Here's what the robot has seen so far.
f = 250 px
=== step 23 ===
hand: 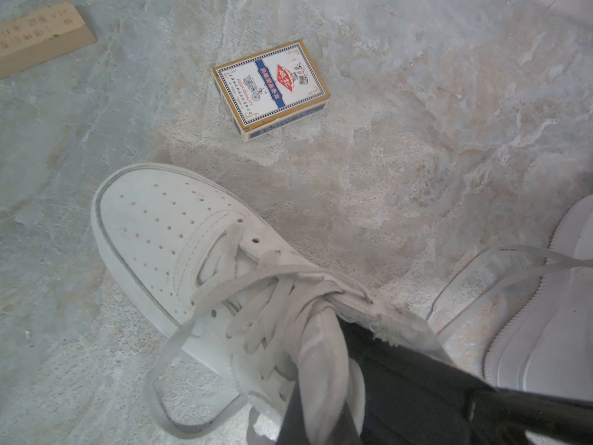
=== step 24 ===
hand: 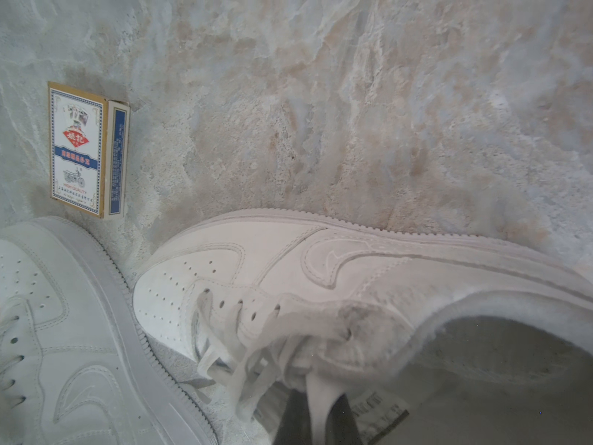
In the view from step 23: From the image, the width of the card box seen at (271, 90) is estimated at 85 mm.
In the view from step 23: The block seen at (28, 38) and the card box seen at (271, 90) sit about 179 mm from each other.
